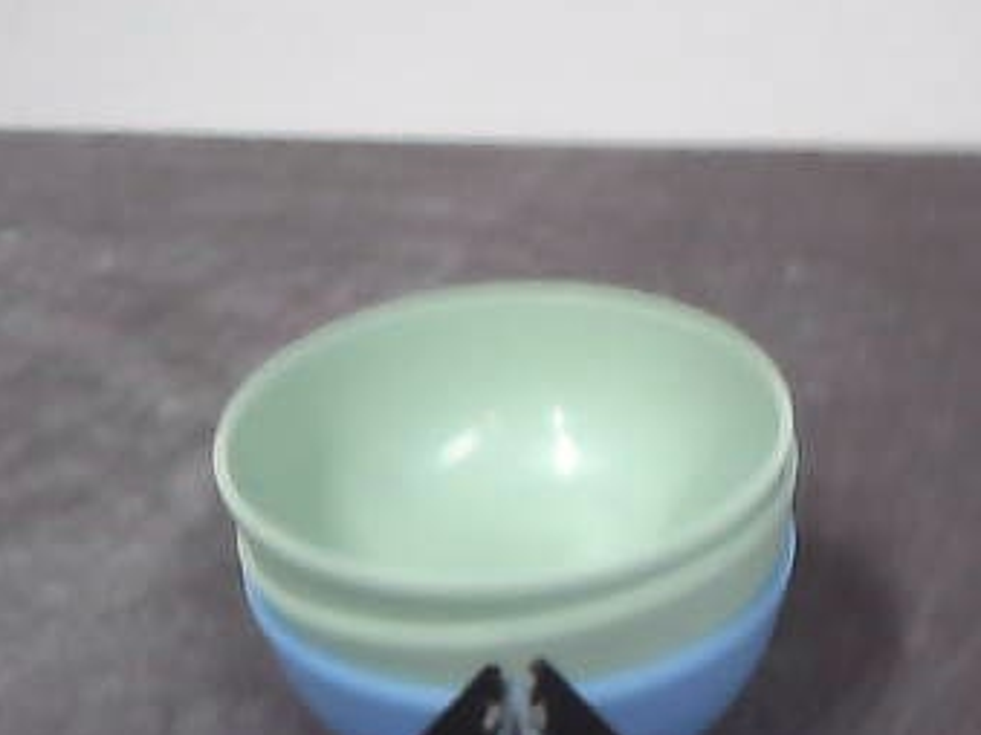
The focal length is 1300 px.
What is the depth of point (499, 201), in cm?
72.0
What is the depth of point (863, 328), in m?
0.541
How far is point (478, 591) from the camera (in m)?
0.256
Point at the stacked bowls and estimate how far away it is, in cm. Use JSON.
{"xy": [507, 502], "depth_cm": 40.9}
